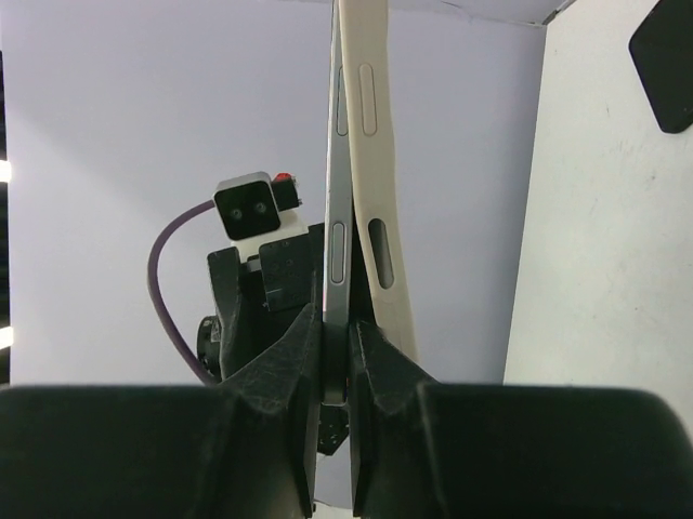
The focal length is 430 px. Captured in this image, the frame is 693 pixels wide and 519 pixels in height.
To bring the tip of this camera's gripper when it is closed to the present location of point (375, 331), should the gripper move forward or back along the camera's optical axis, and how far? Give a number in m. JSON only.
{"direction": "back", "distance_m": 0.038}

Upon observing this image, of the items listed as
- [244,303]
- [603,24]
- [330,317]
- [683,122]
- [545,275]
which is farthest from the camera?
[545,275]

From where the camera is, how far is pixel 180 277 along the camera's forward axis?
77.3 cm

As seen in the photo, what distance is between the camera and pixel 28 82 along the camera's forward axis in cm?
72.6

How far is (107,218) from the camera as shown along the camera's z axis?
755 mm

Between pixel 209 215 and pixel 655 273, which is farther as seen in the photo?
pixel 209 215

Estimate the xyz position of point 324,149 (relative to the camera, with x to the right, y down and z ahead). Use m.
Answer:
(-0.036, -0.194, 0.763)

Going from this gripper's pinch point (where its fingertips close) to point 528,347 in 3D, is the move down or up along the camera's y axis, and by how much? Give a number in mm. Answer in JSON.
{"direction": "down", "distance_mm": 128}

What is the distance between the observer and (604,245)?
1.728ft

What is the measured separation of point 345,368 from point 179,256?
28.20 inches

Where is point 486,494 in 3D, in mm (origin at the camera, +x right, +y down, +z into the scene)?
(10, 16, 28)

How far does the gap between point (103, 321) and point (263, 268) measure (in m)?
0.631

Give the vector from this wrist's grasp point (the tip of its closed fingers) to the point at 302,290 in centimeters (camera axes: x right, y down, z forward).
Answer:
(-2.4, 0.2, 12.9)

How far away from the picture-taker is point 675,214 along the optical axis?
1.385 ft

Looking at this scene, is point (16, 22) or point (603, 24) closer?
point (603, 24)

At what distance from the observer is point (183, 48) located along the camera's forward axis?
0.732 metres

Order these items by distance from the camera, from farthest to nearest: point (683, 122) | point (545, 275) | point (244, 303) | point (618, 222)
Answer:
point (545, 275) → point (618, 222) → point (683, 122) → point (244, 303)

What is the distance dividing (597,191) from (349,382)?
1.840 ft

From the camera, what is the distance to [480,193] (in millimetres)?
786

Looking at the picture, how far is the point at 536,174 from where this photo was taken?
715mm

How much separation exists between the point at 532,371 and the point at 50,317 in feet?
2.768

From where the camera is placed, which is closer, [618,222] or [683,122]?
[683,122]

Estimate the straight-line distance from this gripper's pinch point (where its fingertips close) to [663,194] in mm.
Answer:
453

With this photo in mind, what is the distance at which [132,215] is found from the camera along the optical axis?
2.483ft

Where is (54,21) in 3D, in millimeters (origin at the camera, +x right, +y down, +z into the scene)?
(-493, -404, 718)

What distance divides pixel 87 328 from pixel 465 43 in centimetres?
85.7

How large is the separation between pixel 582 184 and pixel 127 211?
0.736 meters
